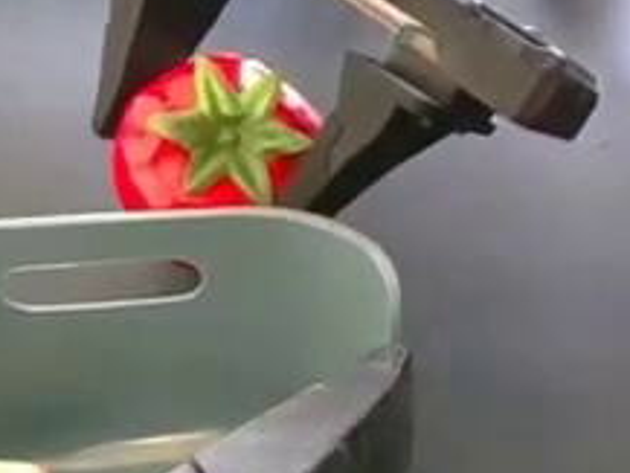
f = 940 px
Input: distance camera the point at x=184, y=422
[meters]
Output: Maybe 0.285 meters.
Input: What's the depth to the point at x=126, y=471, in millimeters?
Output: Depth: 279 millimeters.
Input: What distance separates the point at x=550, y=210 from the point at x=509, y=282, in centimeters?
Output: Looks like 4.0 centimeters.
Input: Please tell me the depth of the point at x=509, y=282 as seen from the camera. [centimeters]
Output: Roughly 31.7 centimeters from the viewpoint.
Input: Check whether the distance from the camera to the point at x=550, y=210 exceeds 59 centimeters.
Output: No.
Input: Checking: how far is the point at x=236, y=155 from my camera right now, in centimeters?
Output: I'd estimate 28.6 centimeters.
